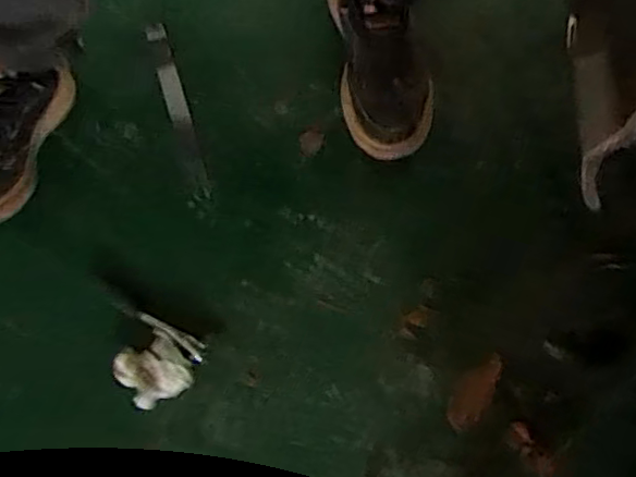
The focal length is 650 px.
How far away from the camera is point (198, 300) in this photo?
690mm

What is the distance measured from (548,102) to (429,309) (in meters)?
0.289

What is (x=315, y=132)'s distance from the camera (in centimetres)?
74.3

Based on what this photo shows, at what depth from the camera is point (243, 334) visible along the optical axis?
68.0 cm

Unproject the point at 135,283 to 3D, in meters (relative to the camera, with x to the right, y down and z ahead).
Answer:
(-0.200, 0.050, 0.714)

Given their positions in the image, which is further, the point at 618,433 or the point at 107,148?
the point at 107,148

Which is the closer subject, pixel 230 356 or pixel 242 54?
pixel 230 356

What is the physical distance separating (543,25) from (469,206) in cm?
25.8

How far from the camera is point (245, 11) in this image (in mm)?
806

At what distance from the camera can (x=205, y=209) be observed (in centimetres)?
71.0

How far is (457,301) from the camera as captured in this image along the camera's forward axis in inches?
27.50

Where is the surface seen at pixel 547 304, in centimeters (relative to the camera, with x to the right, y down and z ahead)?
(24.9, 7.2, 69.7)

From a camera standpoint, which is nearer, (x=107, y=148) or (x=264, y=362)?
(x=264, y=362)

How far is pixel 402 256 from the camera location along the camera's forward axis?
0.710m

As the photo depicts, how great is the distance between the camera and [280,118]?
764mm

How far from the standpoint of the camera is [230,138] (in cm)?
73.7

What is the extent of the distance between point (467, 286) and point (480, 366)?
0.086m

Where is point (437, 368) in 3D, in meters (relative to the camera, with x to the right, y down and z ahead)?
(0.125, 0.136, 0.674)

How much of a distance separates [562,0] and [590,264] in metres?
0.334

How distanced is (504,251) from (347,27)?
0.308 meters

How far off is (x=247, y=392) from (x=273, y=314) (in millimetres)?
85
